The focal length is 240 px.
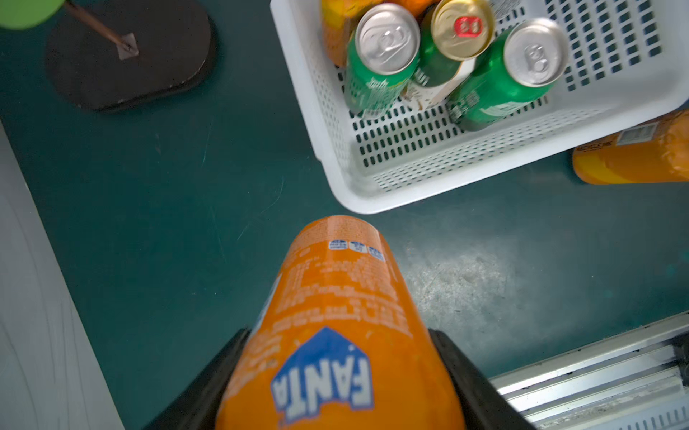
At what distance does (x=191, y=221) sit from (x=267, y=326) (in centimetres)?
32.7

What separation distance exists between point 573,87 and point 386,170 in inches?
9.44

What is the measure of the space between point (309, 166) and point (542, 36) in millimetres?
259

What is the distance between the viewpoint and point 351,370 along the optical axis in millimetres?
54

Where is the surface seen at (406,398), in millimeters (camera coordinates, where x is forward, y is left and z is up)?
(53, -14, -39)

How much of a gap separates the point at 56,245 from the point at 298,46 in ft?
1.406

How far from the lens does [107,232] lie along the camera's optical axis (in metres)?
0.339

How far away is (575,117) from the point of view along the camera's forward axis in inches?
10.25

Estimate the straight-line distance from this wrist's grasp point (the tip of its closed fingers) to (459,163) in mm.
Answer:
215

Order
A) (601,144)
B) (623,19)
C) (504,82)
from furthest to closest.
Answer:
(601,144)
(623,19)
(504,82)

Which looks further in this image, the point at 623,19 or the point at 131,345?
the point at 131,345

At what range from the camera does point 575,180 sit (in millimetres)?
321

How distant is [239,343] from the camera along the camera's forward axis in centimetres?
7.2

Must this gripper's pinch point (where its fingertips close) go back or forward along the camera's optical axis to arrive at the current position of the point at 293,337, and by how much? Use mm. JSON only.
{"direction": "back", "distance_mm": 34}

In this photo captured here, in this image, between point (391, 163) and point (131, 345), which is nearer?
point (391, 163)

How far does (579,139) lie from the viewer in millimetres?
219

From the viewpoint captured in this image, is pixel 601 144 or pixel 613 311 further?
pixel 613 311

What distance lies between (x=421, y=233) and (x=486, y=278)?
4.28 inches

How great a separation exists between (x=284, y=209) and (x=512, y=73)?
27.9cm

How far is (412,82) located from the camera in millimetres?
260

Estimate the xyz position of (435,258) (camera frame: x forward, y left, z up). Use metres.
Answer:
(0.331, -0.129, -0.064)

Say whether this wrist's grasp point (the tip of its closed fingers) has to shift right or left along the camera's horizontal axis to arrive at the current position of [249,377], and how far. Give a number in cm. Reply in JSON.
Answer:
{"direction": "left", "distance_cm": 2.2}

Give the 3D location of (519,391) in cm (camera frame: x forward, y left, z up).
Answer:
(33.5, -24.9, -24.0)

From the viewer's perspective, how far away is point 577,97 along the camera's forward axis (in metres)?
0.289

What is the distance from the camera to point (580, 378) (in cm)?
32.8

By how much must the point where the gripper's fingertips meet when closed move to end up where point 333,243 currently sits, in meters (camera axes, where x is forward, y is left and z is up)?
(0.001, 0.003, 0.037)

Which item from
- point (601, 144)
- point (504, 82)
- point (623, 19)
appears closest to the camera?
point (504, 82)
